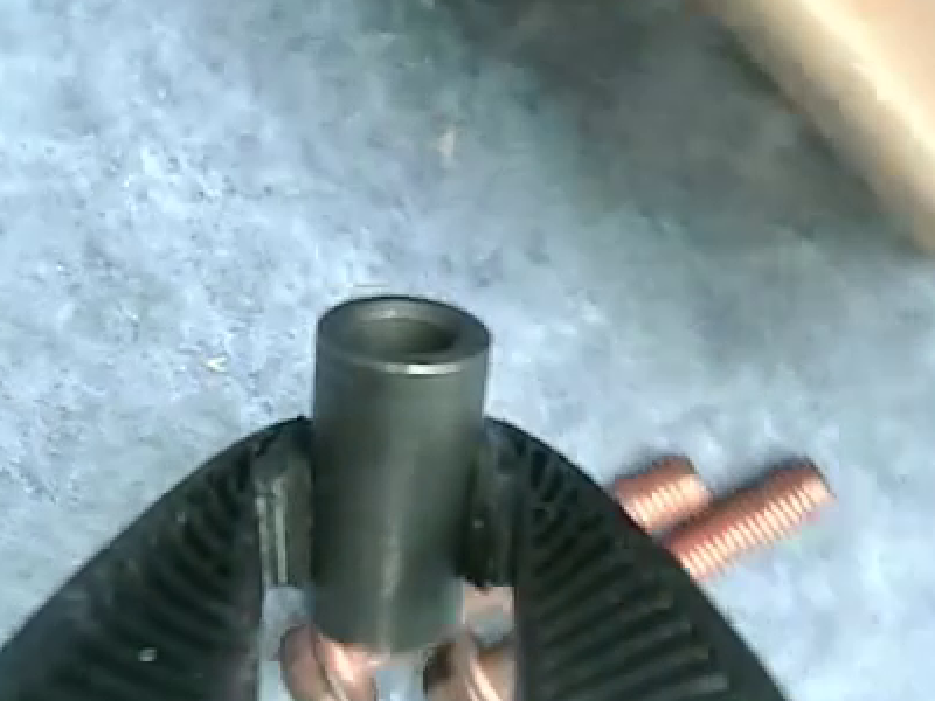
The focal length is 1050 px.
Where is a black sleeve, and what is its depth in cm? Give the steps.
Position in the image: (396, 484)
Edges: (385, 653), (405, 298)
Size in pixels = √((405 − 385)² + (653 − 298)²) = 356 px
Real size ≈ 3.9 cm
Distance = focal length × real size / size in pixels = 1050 × 3.9 / 356 = 11.5 cm
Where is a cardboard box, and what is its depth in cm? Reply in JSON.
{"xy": [805, 40], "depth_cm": 9.3}
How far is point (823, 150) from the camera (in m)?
0.148
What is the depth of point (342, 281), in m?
0.155
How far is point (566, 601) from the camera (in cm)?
9.6
